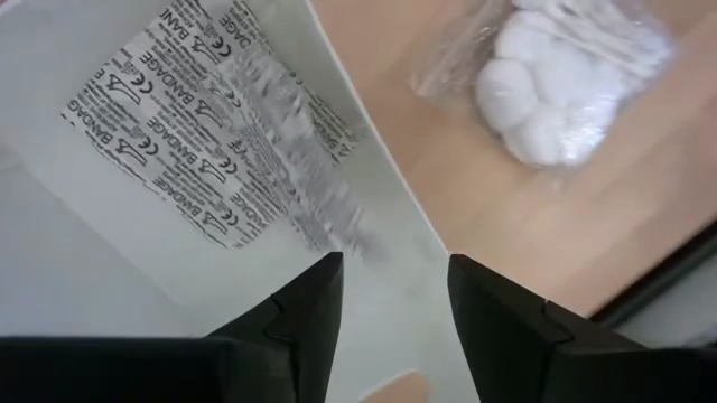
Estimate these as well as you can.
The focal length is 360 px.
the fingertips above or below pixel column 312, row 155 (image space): Below.
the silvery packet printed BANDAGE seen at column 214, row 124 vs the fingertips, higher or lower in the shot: Higher.
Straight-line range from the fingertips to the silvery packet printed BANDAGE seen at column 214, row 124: 10 centimeters.
